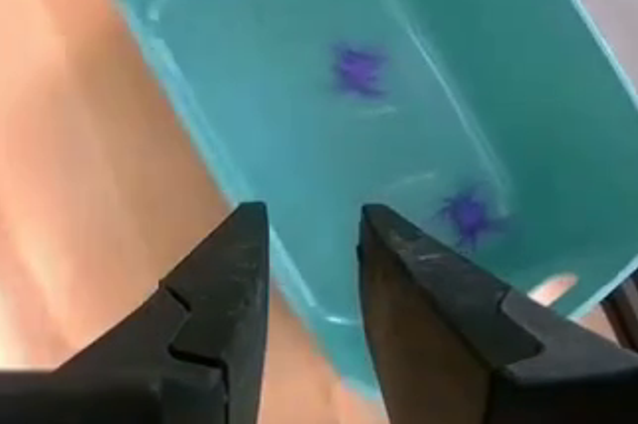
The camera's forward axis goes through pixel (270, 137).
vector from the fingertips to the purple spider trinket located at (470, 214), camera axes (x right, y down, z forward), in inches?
(3.3, 0.7, 7.1)
